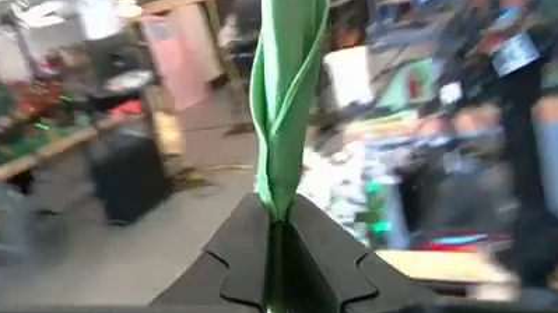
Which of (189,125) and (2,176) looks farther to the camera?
(189,125)

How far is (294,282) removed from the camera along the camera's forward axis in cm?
8.5

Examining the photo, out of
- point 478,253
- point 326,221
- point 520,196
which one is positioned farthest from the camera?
point 478,253

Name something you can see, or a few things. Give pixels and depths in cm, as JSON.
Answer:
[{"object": "long leaf", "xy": [287, 52], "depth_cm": 9.6}]

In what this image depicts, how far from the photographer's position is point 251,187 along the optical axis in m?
3.88

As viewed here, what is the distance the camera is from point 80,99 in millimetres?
3961

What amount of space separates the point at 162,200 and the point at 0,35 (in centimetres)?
220.6

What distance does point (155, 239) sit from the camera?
11.028 feet

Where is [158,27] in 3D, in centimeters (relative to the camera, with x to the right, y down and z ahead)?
(-131.6, -141.3, 479.5)

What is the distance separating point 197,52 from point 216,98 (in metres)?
0.58

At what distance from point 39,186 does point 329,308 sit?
3.89 m

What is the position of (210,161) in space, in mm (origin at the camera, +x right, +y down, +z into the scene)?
(-724, 49, 4703)

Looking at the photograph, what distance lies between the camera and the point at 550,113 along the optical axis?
1621mm

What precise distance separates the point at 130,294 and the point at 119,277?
263 millimetres

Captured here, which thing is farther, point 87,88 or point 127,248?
point 87,88

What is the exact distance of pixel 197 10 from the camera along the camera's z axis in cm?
490.5

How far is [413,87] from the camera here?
6.740ft

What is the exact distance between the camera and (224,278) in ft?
0.21
